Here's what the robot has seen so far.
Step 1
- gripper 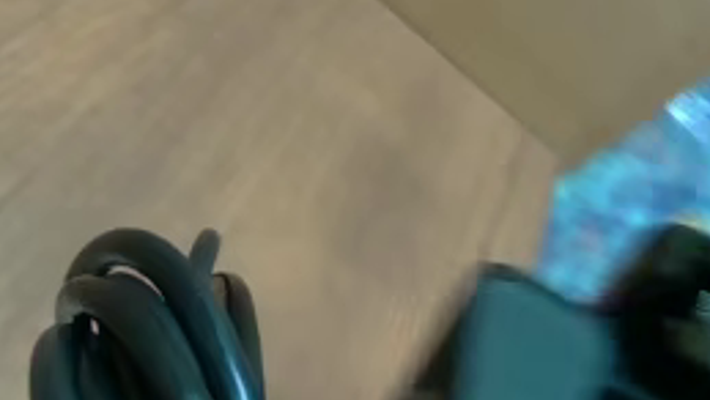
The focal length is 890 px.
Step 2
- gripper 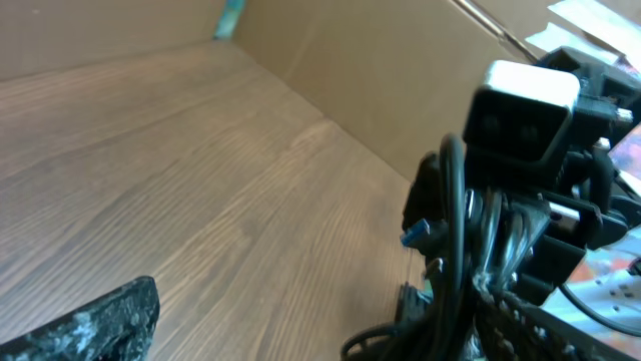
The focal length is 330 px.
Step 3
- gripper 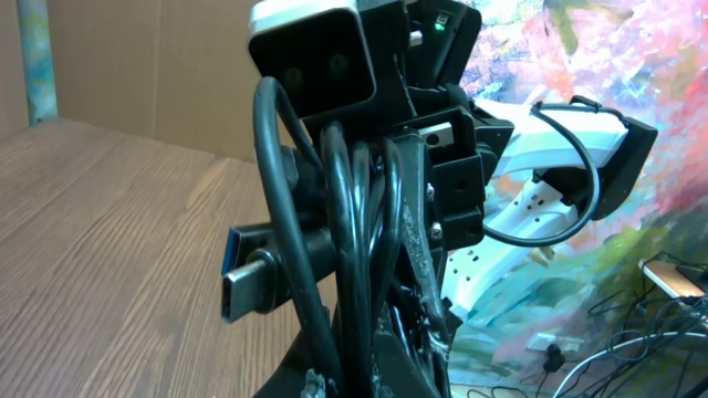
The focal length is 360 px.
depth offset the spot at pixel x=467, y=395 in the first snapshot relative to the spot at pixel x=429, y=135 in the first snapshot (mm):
-667
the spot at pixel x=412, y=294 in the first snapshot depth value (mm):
670
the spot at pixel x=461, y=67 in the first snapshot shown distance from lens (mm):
884
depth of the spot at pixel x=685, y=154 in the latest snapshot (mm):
1059
